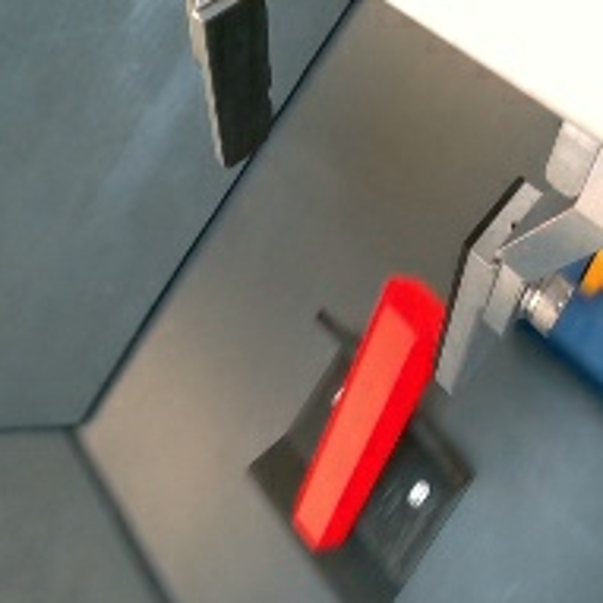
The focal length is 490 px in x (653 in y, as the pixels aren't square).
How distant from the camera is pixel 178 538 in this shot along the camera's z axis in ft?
1.331

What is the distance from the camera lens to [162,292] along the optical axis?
453 mm

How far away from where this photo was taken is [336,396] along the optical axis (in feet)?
1.210

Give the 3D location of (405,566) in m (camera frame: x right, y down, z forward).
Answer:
(0.072, 0.138, 0.333)

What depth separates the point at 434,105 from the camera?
391mm

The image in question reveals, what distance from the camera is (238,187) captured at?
442 millimetres

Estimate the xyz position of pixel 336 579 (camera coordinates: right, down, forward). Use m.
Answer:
(0.023, 0.140, 0.323)

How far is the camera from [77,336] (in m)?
0.439

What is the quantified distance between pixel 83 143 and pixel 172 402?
176 mm

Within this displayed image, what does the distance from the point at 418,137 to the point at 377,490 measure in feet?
0.680

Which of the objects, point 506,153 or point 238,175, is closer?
point 506,153

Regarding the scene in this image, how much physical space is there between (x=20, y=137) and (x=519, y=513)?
42.8 cm

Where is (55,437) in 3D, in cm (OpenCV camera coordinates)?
(-22.7, 9.4, 45.5)

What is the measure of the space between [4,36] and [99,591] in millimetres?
330

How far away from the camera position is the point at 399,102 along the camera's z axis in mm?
402

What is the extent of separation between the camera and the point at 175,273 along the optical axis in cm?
45.0

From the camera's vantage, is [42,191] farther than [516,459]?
Yes

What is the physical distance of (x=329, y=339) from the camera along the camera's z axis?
0.388 meters

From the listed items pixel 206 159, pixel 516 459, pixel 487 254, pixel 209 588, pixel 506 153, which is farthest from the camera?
pixel 206 159

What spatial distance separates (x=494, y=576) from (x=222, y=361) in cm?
24.1

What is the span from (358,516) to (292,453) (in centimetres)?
6.1

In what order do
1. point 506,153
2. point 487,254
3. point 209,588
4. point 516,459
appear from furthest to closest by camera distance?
point 209,588
point 506,153
point 516,459
point 487,254

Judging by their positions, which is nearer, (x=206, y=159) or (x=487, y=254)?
(x=487, y=254)
